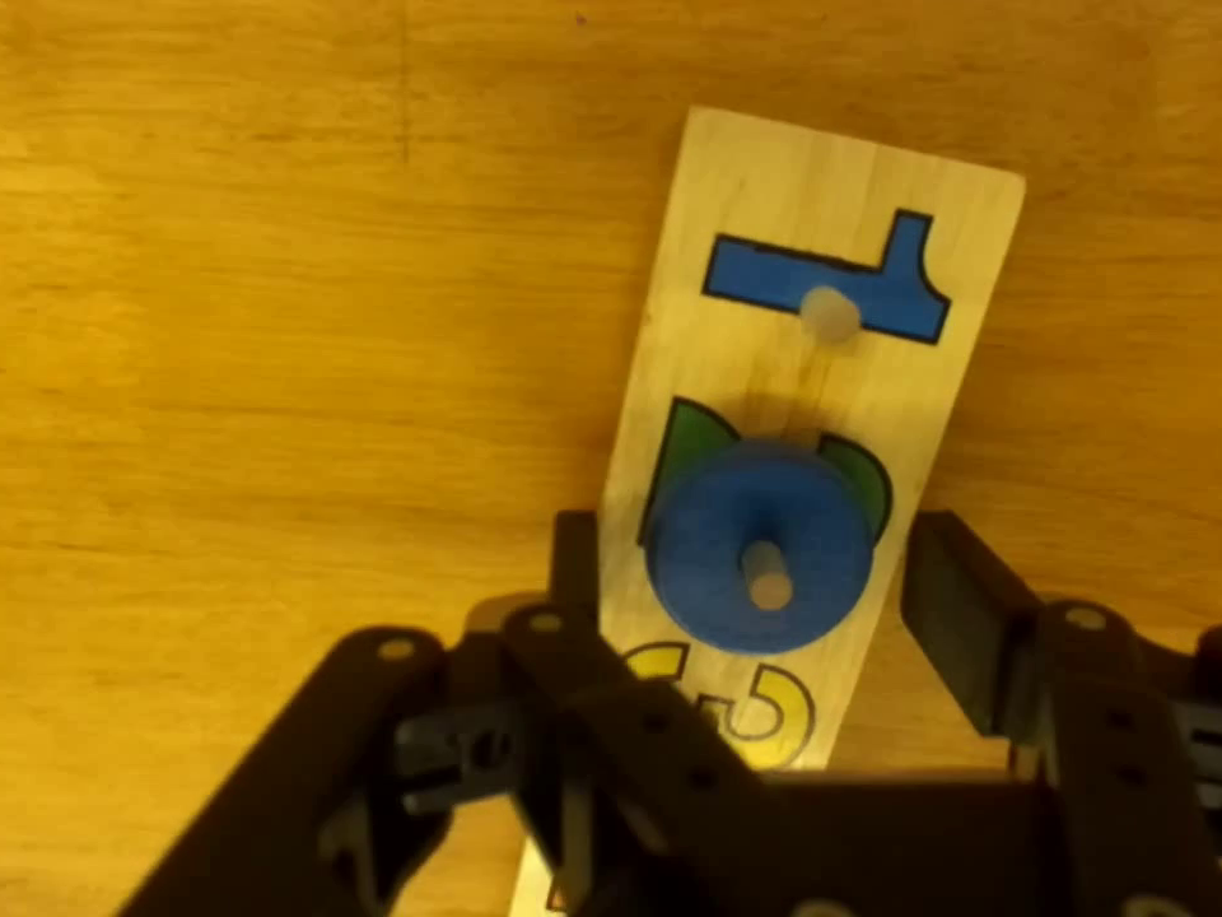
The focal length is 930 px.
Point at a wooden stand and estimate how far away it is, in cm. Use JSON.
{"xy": [852, 164], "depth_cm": 14.4}
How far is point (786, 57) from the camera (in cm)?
14.7
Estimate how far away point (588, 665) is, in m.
0.112
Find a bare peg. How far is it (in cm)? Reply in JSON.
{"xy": [829, 316], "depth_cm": 15.0}
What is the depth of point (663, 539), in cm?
15.1
